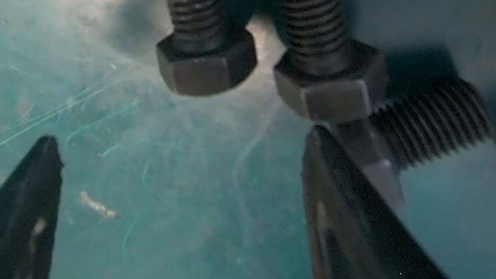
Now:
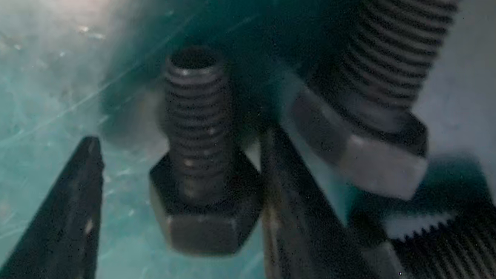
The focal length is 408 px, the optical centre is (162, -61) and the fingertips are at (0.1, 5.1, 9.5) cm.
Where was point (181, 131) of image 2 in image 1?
out of view
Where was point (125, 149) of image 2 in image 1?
[129, 37]
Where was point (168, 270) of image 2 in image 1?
[168, 160]
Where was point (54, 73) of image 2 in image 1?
out of view
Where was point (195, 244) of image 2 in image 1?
[193, 83]
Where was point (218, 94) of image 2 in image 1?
out of view
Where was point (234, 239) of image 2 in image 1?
[226, 76]
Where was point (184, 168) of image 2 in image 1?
[179, 25]
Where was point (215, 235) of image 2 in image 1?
[209, 72]
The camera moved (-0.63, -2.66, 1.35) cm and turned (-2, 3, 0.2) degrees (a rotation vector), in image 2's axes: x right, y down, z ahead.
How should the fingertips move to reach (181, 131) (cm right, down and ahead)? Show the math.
Same point in image 1: out of view, so can't triangulate
Depth ≈ 7.8 cm
Right of the camera ≈ 0.4 cm
Down from the camera ≈ 3.4 cm
From the fingertips = (right, down, depth) - fingertips = (0.4, 3.4, 7.8) - (0.1, 5.1, 9.5) = (0.3, -1.7, -1.7) cm
Would the fingertips close on that exact spot? no
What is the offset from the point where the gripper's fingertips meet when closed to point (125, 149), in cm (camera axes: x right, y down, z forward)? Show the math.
Same point in image 1: (129, 37)
Lens distortion: small
Corrected for the turn = (129, 37) rotated by (2, -3, -0.2) degrees = (108, 23)
Shift in y = 23 - 149 = -126 px
Pixels from centre = 23 - (-61) = 84 px
Depth = (focal length × move down - pixels from centre × move ahead) / shift = (408 × (-2.66) - 84 × 1.35) / (-126) = (-1085.28 - 113.4) / (-126) = -1198.68 / (-126) = 9.5 cm
Right of the camera ≈ -0.9 cm
Down from the camera ≈ 4.6 cm
From the fingertips = (right, down, depth) - fingertips = (-0.9, 4.6, 9.5) - (0.1, 5.1, 9.5) = (-1.0, -0.5, 0.0) cm
Would the fingertips close on that exact spot? yes
